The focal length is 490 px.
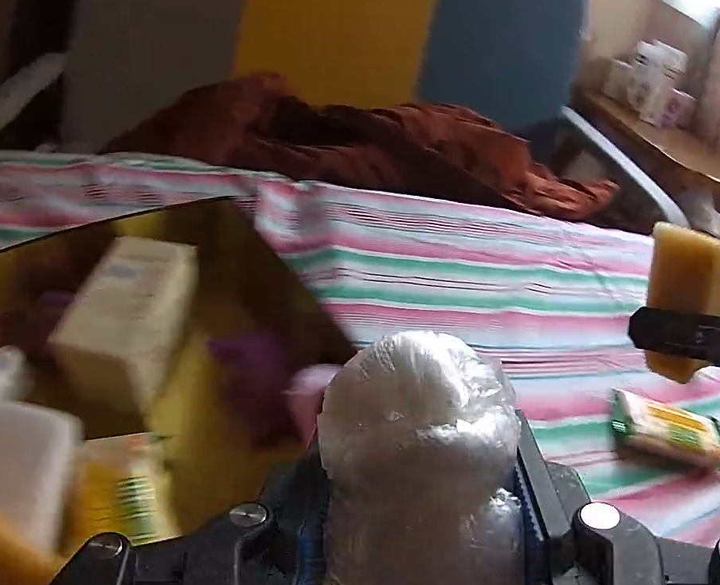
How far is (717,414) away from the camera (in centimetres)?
33.9

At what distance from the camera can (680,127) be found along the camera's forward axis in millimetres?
1278

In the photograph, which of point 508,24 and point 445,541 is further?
point 508,24

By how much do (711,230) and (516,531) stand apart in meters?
1.28

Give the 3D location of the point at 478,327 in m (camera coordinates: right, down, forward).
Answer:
(0.092, 0.028, 0.370)

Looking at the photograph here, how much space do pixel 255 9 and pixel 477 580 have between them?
97.9 centimetres

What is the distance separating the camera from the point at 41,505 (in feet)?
0.55

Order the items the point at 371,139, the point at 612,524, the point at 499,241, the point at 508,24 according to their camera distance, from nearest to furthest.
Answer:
the point at 612,524, the point at 499,241, the point at 371,139, the point at 508,24

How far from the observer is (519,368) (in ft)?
1.13

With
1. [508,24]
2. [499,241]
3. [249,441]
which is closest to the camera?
[249,441]

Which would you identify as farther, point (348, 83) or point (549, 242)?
point (348, 83)

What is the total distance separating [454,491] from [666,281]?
182 millimetres

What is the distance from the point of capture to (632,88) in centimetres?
116.9

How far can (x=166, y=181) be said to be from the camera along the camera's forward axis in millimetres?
443

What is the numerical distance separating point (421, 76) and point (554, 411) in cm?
80.6

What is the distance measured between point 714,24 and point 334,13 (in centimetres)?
129.2

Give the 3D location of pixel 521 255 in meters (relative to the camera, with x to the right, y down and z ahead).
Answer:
(0.160, -0.037, 0.465)

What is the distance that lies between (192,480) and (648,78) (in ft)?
4.69

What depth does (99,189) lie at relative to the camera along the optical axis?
41.4cm

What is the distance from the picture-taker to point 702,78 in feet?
4.06

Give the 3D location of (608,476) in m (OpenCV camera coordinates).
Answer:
(0.163, 0.125, 0.277)

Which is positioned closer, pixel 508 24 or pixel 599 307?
pixel 599 307

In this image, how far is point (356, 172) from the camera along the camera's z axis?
0.57 metres
